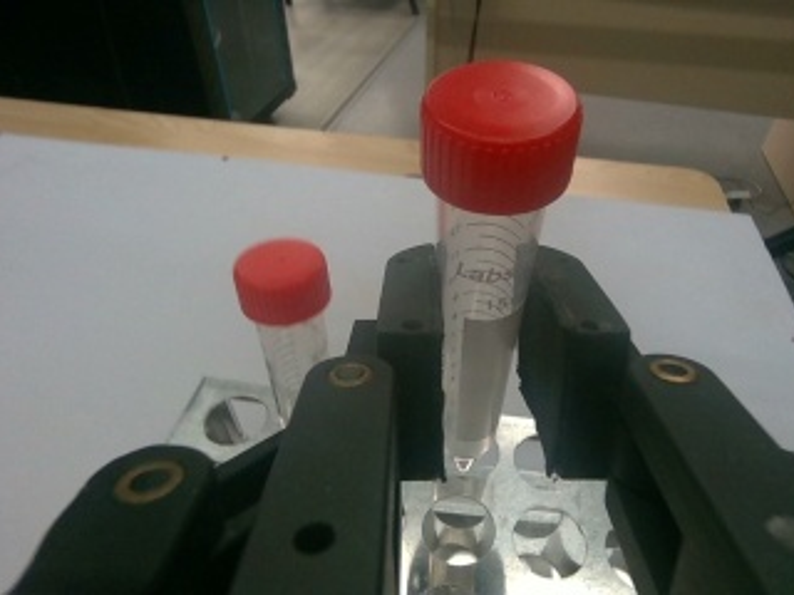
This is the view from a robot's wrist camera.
> Does a 4cm opening suffice to grasp the red cap located at (502,115) across its width?
A) Yes
B) No
A) Yes
